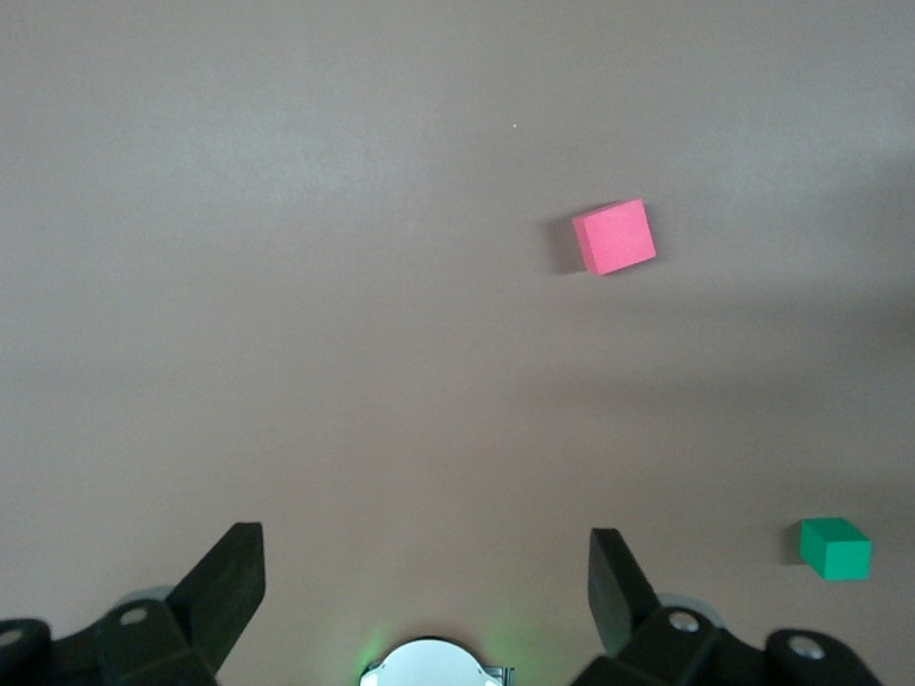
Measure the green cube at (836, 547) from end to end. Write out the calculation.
Physical size: about 7.0 cm
Opposite edges: (836, 518), (836, 579)
Apparent size = 579 - 518 = 61 px
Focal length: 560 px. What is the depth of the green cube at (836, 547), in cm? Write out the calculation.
Distance = focal length * physical size / apparent size = 560 * 7.0 / 61 = 64.3 cm
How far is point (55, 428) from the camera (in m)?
0.669
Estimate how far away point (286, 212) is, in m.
0.602
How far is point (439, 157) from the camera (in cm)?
58.4
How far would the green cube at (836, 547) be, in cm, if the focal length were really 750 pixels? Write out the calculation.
Distance = focal length * physical size / apparent size = 750 * 7.0 / 61 = 86.1 cm
